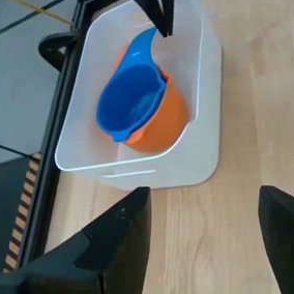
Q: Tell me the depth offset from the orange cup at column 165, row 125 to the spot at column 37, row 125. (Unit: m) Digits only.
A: 1.719
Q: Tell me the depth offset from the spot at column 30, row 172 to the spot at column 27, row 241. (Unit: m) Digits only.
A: -1.488
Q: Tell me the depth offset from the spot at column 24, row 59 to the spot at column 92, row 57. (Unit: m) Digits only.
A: -2.136
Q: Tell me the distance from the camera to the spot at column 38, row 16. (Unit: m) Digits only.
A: 2.711
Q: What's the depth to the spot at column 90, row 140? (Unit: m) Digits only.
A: 0.343
